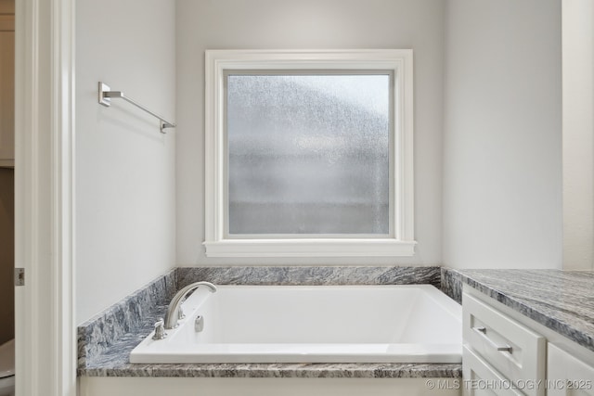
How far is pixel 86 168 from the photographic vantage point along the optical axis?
1.33 metres

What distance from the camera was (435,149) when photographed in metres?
2.32

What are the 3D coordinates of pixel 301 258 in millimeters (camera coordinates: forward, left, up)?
(2330, -25, -365)

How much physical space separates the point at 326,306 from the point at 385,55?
4.98ft

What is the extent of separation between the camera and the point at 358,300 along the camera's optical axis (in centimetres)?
222

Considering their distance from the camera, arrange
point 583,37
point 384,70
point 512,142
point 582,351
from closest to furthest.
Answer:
point 582,351
point 583,37
point 512,142
point 384,70

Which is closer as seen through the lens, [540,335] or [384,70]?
[540,335]

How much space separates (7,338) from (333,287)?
2.08 m

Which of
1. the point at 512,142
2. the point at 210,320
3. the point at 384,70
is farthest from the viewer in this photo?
the point at 384,70

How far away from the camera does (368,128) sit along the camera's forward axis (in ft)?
8.11

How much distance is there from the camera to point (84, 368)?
1250 mm

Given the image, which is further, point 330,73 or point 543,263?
point 330,73

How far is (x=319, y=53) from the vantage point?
2.28 meters

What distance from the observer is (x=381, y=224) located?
2455 mm

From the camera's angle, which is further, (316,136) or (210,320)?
(316,136)

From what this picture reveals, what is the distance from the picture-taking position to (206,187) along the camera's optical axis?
2.31 meters

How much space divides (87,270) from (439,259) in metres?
1.89

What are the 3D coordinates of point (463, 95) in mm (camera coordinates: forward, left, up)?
(2037, -882, 545)

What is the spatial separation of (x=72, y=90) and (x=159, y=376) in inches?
38.0

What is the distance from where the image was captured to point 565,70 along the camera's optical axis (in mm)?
1276

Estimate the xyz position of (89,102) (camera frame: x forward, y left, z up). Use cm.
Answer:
(135, 73, 34)

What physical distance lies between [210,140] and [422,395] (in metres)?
1.72

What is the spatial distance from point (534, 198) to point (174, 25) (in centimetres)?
210
